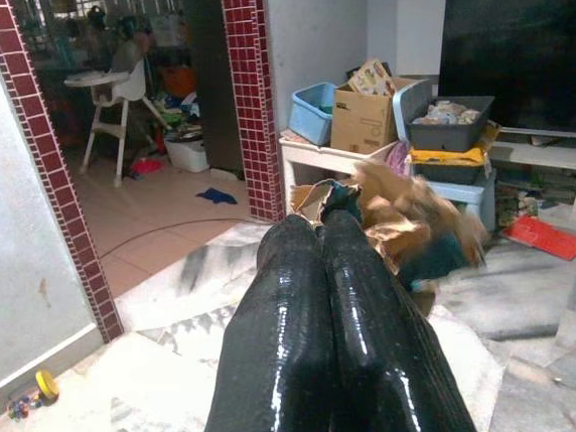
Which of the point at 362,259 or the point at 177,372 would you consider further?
the point at 177,372

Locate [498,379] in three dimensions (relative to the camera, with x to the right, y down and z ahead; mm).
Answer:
(558, 433, 1096)

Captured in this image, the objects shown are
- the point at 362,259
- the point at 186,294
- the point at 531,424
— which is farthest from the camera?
the point at 186,294

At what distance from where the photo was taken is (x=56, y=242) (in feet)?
3.692

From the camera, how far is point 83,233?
1.160m

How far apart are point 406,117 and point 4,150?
4.129 feet

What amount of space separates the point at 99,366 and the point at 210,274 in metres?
0.515

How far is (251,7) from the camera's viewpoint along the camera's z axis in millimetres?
1548

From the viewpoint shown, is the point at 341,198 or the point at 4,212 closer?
the point at 341,198

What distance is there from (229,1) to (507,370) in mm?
1579

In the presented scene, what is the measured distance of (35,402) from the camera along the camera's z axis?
1.106 metres

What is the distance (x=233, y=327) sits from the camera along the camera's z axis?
64 mm

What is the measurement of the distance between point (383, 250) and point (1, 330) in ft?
4.150

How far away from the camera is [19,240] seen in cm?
105.1

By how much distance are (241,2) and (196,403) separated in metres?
1.415

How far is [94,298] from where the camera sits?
4.031 feet

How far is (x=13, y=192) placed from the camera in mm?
1020

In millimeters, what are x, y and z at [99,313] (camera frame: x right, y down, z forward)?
(-589, 305, 1251)

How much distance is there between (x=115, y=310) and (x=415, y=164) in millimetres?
1187

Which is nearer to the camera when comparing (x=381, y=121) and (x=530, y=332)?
(x=530, y=332)

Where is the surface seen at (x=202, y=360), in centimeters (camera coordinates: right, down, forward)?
(-25.6, 43.1, 121.4)

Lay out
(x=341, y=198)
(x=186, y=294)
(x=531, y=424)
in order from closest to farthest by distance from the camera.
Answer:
(x=341, y=198) < (x=531, y=424) < (x=186, y=294)

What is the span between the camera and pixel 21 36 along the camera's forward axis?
95.2 cm
